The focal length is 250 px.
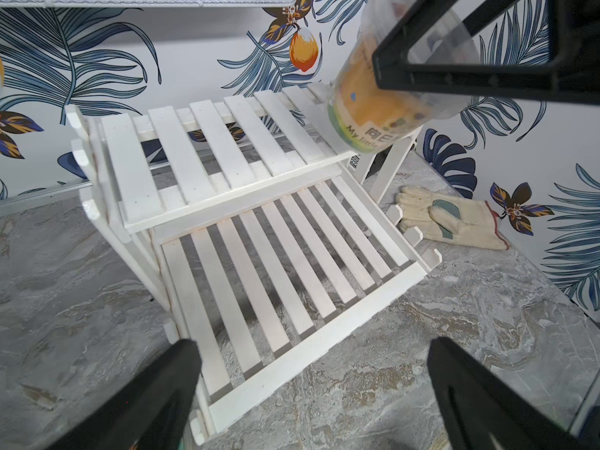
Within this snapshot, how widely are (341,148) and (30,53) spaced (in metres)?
0.46

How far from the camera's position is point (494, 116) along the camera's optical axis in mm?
551

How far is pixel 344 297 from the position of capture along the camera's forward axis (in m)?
0.30

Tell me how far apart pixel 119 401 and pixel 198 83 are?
53.5cm

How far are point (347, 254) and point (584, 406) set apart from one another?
45.8cm

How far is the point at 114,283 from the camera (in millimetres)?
406

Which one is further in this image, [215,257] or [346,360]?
[346,360]

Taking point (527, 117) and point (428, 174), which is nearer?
point (527, 117)

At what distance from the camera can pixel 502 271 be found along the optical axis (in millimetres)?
509

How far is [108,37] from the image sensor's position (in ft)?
1.24

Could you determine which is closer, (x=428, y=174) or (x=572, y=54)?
(x=572, y=54)

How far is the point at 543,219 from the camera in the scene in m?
0.54

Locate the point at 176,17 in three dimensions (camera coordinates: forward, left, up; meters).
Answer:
(0.395, 0.195, 0.309)

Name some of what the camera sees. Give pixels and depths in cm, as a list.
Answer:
- seed container (373, 113): 15.6 cm

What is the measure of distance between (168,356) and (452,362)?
0.310ft

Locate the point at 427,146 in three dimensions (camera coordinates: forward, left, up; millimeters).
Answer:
(728, -387, 225)

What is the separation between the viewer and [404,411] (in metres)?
0.36

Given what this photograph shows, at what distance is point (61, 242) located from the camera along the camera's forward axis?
42.8 centimetres
